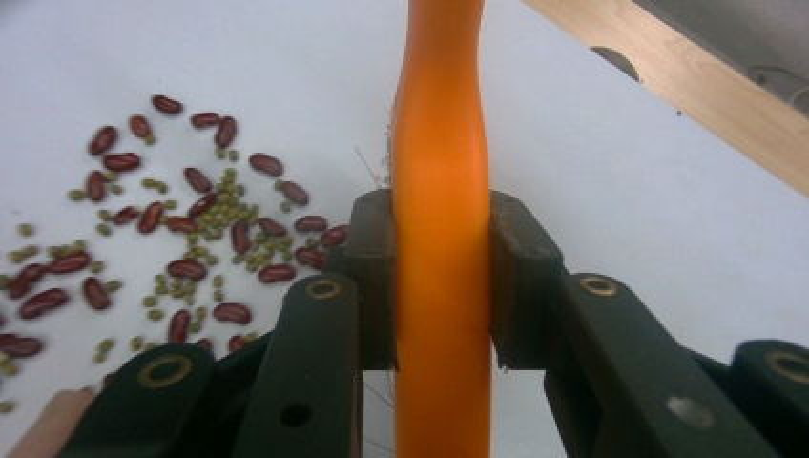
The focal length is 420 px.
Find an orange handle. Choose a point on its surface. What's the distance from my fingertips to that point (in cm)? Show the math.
Where the fingertips would meet: pixel (436, 252), depth: about 11.2 cm
Orange handle: pixel (439, 132), depth: about 7.6 cm
Forward = object depth - fingertip depth = 7.6 - 11.2 = -3.6 cm
Right of the fingertips: about -0.2 cm
Down from the fingertips: about -2.4 cm
Total distance = sqrt(forward^2 + right^2 + down^2) = sqrt((-3.6)^2 + (-0.2)^2 + (-2.4)^2) = 4.3 cm
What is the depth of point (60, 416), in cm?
15.3
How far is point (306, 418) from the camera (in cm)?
4.9
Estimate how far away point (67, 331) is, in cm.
16.5
